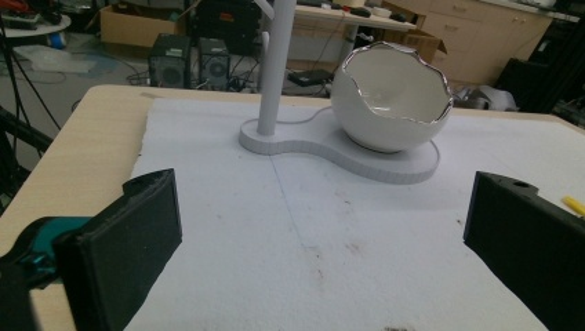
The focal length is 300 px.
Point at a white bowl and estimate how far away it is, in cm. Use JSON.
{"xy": [391, 94], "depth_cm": 40.2}
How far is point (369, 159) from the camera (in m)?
0.34
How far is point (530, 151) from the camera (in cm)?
47.9
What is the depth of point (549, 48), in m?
2.67
